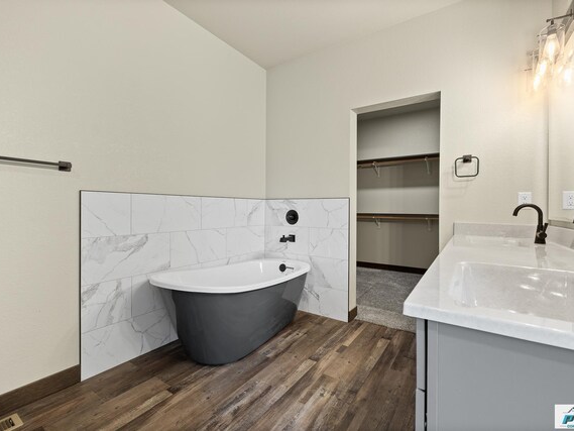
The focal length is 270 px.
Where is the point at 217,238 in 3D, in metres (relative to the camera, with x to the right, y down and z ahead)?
(-0.64, 0.21, 2.48)

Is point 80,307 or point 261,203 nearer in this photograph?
point 80,307

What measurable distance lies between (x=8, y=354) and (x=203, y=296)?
3.22ft

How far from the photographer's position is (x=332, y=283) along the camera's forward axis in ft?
8.36

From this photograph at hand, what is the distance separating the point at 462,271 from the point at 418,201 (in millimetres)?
3318

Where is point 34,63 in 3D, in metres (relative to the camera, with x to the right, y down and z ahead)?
(-1.37, -0.83, 1.48)

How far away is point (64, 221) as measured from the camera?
5.21 ft

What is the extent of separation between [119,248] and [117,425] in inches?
38.9

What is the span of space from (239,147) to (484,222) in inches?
85.9

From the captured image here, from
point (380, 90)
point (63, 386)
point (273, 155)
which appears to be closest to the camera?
point (63, 386)

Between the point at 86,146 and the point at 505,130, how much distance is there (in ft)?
9.03

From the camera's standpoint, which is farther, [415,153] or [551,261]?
[415,153]

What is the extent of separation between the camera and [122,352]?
1.82 metres

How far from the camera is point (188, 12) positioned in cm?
217

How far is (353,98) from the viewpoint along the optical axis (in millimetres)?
2464

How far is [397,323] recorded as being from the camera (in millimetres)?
2377

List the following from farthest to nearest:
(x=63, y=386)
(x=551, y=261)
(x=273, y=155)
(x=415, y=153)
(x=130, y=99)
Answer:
(x=415, y=153)
(x=273, y=155)
(x=130, y=99)
(x=63, y=386)
(x=551, y=261)

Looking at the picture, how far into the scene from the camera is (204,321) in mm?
1700

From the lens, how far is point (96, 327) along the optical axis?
1709 mm

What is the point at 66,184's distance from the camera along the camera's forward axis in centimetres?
159

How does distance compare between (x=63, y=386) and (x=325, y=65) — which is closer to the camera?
(x=63, y=386)

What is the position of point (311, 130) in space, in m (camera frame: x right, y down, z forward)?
(0.25, -0.86, 2.71)

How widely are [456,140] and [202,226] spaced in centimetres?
214
